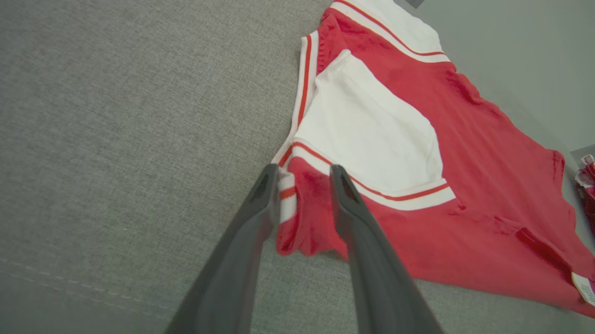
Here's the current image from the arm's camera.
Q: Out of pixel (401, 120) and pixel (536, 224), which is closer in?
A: pixel (401, 120)
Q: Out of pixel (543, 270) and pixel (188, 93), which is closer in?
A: pixel (188, 93)
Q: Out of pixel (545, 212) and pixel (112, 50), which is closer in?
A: pixel (112, 50)
